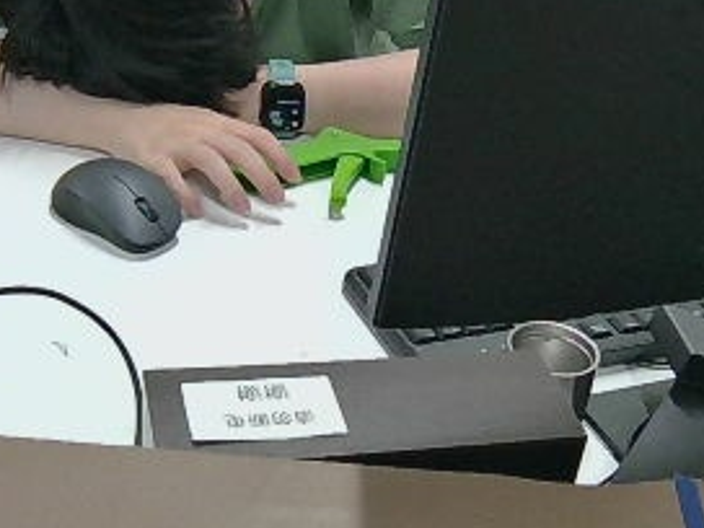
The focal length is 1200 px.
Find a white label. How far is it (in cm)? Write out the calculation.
Position in the image: (262, 407)
Opposite edges: (188, 410), (338, 405)
Span in the image = √((338 − 188)² + (410 − 405)²) = 150 px
True span ≈ 7.8 cm
Distance = focal length × true span / span in the image = 1200 × 7.8 / 150 = 62.4 cm
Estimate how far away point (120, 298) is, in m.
0.806
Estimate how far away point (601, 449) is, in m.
0.728
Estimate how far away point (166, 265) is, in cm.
84.6
